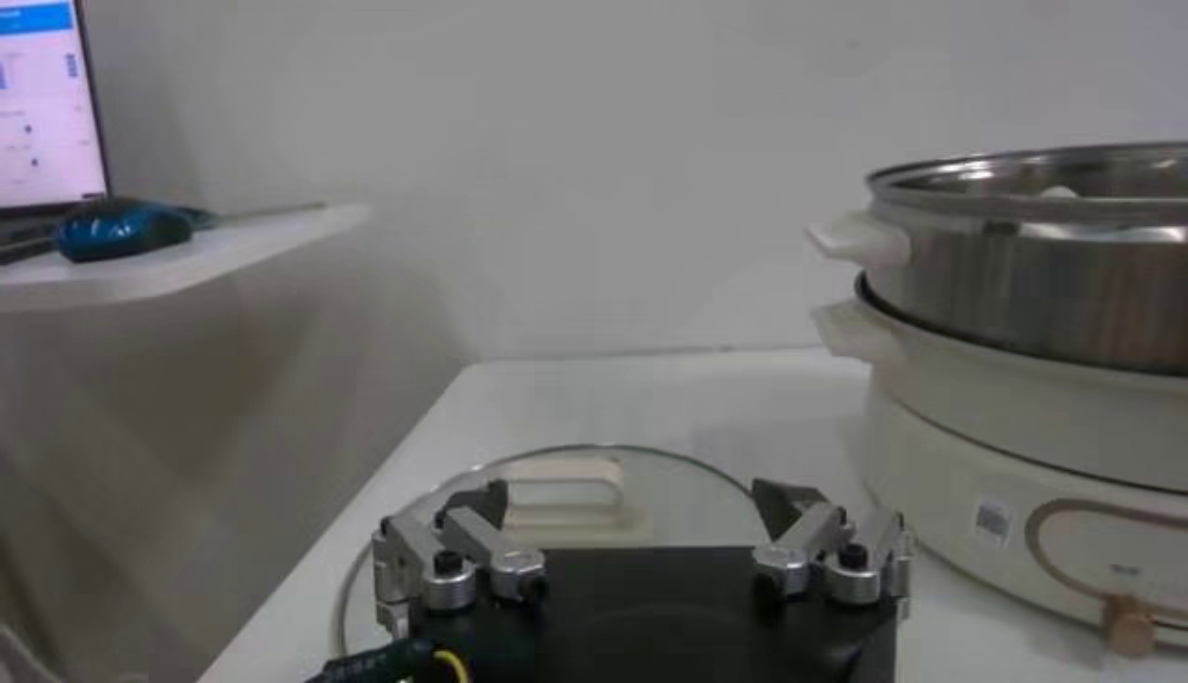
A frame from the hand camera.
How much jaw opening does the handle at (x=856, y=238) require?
54 mm
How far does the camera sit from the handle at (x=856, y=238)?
352 mm
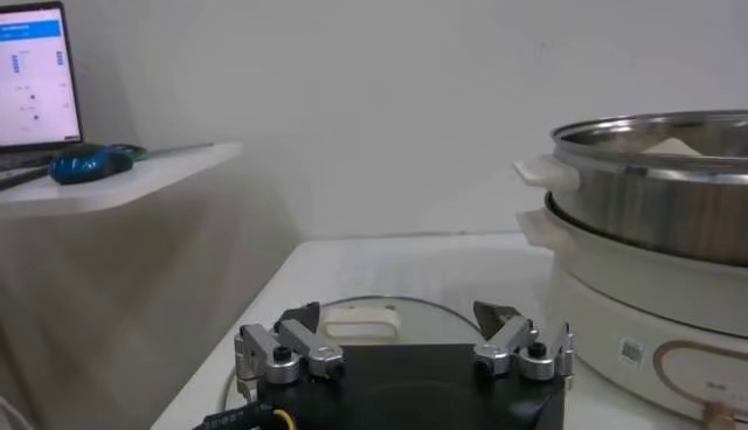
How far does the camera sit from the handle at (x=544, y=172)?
358 mm
